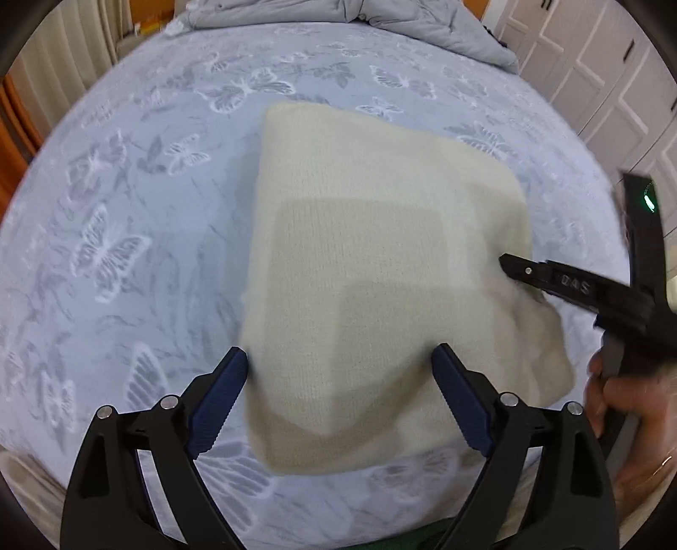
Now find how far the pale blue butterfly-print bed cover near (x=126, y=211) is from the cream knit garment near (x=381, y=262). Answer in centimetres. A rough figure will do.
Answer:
Roughly 26 centimeters.
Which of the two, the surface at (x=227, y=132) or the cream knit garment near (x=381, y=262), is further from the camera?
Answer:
The surface at (x=227, y=132).
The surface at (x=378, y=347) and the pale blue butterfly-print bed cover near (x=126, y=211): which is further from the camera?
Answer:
The pale blue butterfly-print bed cover near (x=126, y=211).
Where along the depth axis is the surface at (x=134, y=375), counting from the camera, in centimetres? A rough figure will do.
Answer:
Roughly 15 centimeters.
